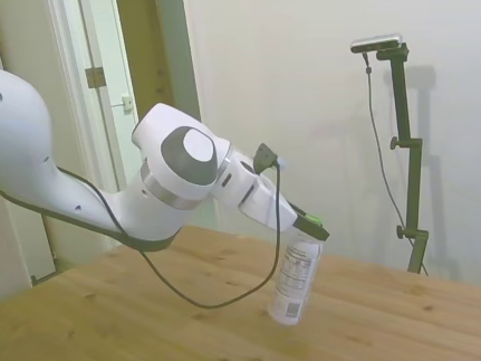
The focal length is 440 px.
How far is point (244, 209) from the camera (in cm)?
62.8
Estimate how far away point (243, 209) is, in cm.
62.9
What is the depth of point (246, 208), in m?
0.628
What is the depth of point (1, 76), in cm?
43.8
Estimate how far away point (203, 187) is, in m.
0.578
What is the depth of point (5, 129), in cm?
42.7
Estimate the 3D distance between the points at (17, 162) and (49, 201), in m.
0.081
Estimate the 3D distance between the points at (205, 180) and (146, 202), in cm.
8.4
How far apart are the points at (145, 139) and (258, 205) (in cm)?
18.2
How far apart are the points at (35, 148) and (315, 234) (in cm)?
45.3
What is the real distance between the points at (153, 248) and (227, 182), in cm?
14.0
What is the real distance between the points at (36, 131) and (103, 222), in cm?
17.0
